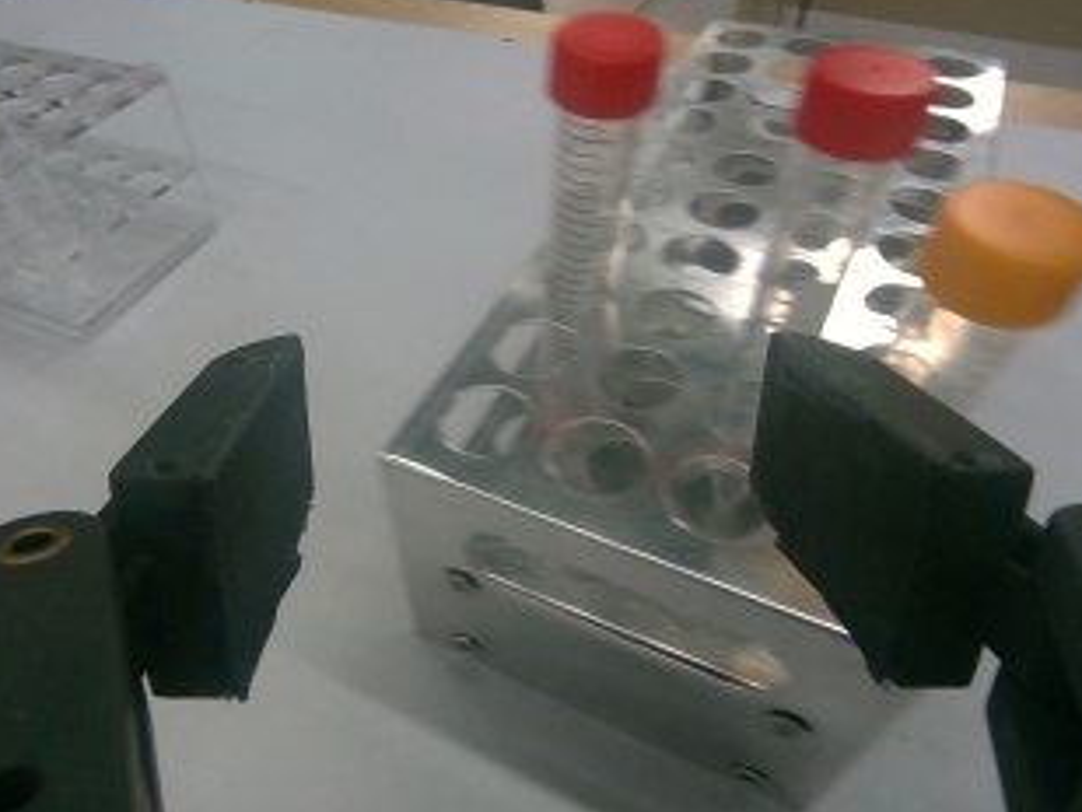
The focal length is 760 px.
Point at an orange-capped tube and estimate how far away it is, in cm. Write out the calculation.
Position in the image: (1017, 243)
Opposite edges: (928, 246), (1044, 324)
Size in the image = √((1044 - 928)² + (324 - 246)²) = 140 px
True size ≈ 1.8 cm
Distance from the camera = focal length · true size / size in the image = 760 · 1.8 / 140 = 9.8 cm
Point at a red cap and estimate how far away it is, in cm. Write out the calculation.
Position in the image: (607, 43)
Opposite edges: (555, 64), (660, 64)
Size in the image = 660 - 555 = 105 px
True size ≈ 1.8 cm
Distance from the camera = focal length · true size / size in the image = 760 · 1.8 / 105 = 13.0 cm
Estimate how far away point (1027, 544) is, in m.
0.072
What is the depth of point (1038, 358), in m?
0.267
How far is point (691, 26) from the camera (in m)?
2.228
